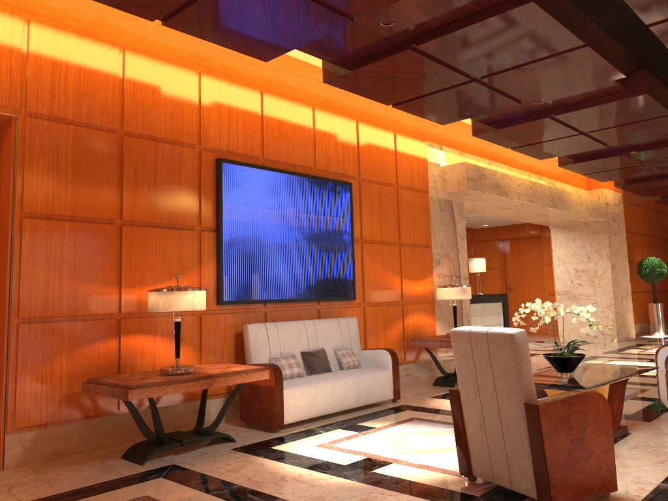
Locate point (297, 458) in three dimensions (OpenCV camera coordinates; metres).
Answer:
(-0.27, 1.70, 4.26)

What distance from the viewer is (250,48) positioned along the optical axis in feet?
16.1

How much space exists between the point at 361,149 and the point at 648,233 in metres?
12.8

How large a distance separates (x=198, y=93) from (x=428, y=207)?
4014mm

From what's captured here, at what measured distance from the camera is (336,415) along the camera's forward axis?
578cm

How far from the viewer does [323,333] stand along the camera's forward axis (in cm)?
623

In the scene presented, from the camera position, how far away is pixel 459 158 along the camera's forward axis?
9381 millimetres

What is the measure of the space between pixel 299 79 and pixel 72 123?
2826mm

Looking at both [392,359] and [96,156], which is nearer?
[96,156]

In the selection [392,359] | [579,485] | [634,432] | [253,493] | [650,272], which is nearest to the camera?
[579,485]

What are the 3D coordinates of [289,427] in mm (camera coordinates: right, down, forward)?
(-409, 1831, 5286)

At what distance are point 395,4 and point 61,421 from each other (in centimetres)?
412

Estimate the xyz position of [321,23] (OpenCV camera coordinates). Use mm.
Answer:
(-99, -1585, 4485)

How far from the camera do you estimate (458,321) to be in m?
8.84

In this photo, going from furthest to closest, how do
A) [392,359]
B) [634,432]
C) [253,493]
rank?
[392,359]
[634,432]
[253,493]

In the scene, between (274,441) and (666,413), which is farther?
(666,413)

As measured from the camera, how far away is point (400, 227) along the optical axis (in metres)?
7.93

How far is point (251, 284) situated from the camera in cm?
588

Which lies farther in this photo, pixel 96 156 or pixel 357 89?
pixel 357 89

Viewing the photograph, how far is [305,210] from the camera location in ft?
21.5

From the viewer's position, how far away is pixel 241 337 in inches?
228

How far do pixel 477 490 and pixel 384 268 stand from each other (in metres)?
4.28

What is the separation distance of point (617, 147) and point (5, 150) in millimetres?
8379
